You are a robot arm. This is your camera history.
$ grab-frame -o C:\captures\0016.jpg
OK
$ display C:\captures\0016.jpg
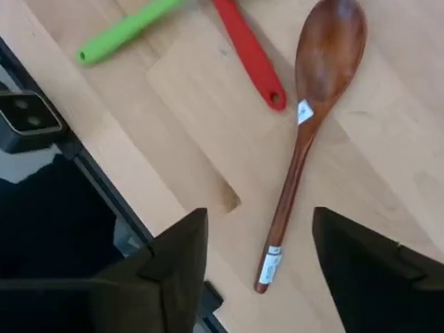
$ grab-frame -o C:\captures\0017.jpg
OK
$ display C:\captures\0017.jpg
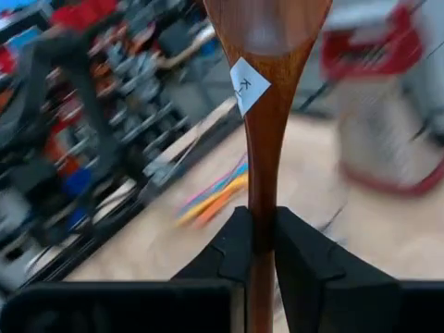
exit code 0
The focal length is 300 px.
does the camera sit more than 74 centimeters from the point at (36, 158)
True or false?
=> false
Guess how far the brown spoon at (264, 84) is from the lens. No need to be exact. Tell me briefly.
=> Somewhere near 9 centimeters.
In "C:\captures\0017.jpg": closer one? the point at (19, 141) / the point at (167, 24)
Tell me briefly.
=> Should be the point at (19, 141).
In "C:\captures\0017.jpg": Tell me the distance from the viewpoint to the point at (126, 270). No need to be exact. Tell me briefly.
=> 59 centimeters from the camera.
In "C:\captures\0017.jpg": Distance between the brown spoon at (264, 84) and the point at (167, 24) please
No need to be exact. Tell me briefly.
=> Best guess: 239 centimeters.
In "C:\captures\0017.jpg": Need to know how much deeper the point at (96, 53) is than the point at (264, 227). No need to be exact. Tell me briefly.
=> 193 centimeters, approximately.
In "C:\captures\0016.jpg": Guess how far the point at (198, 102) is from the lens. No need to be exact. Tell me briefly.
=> It's 24 centimeters away.
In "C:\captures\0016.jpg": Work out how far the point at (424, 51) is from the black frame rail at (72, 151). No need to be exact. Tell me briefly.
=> Around 30 centimeters.
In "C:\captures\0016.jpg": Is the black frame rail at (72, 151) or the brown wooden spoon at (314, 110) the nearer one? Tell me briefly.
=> Pretty sure it's the brown wooden spoon.
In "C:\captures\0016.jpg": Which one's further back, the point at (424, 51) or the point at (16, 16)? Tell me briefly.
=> The point at (16, 16) is deeper.
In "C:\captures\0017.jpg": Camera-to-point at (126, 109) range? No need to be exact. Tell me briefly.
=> 223 centimeters, roughly.
